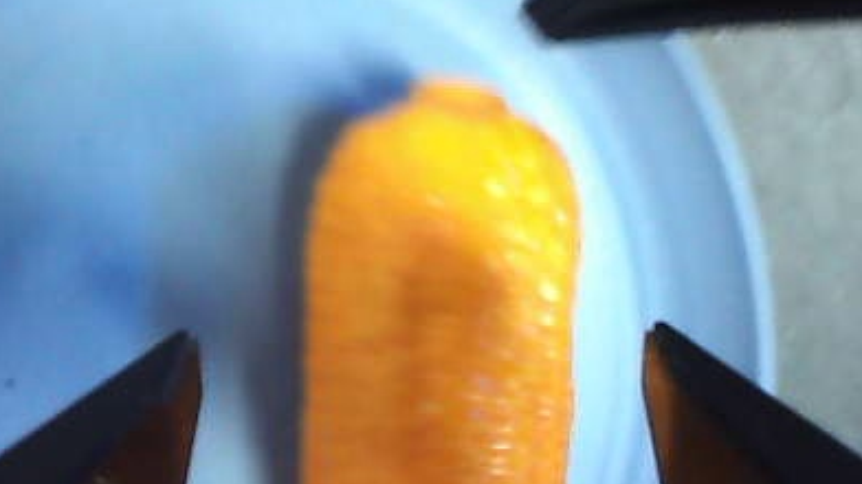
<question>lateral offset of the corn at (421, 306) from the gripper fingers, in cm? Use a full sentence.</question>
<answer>Measured sideways from the fingers, the position of the corn at (421, 306) is 0.2 cm to the left.</answer>
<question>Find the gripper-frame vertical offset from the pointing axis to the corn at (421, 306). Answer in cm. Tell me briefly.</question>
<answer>The gripper should go 3.8 cm down.</answer>
